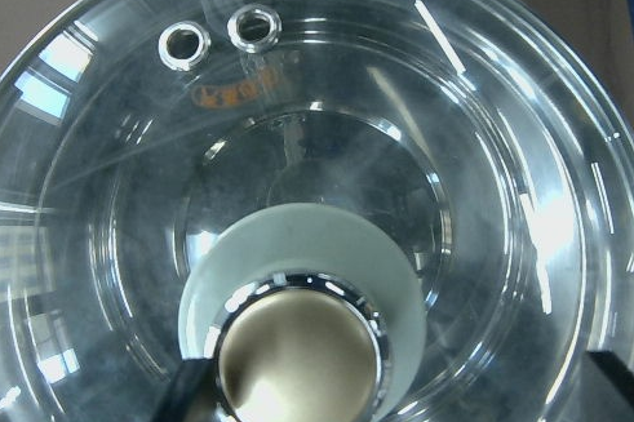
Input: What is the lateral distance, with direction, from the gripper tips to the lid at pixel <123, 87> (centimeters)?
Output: 9 left
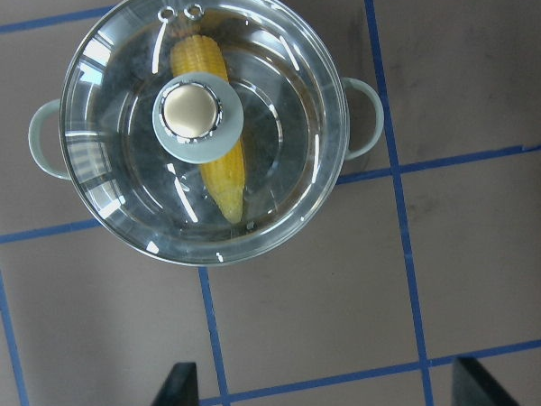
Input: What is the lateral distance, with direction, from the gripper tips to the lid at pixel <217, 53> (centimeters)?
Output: 8 left
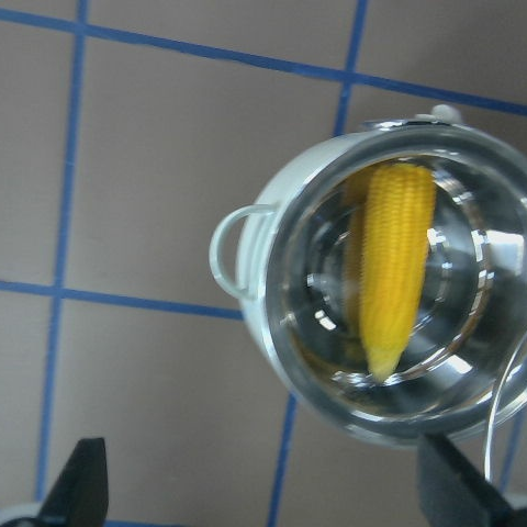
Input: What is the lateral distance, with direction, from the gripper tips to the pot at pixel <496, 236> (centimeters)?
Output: 21 right
